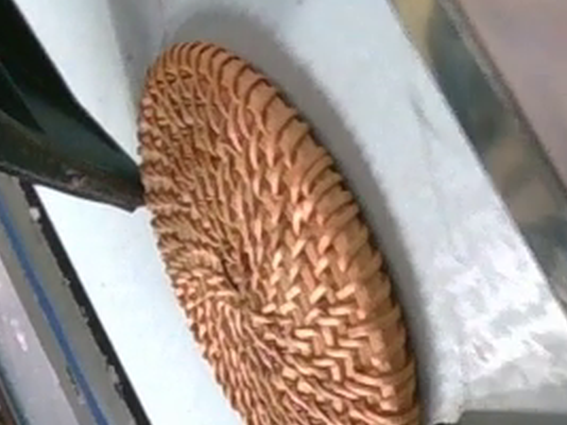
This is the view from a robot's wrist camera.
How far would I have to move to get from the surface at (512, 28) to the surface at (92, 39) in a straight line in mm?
158 millimetres.
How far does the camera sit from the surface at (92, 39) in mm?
234 millimetres.
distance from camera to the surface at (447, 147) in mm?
123 millimetres.
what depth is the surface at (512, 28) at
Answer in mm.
94 millimetres.
